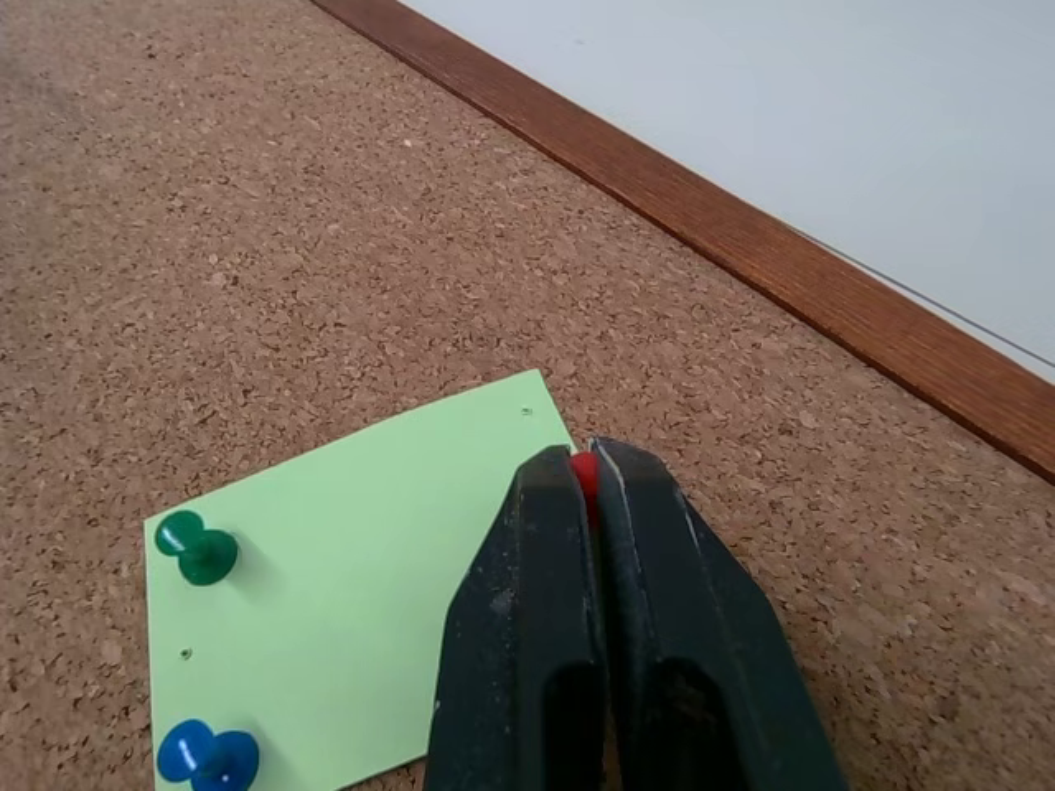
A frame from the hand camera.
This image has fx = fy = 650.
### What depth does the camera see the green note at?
9.9 cm

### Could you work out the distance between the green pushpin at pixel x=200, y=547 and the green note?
2.3 cm

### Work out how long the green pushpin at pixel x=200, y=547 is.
1.3 cm

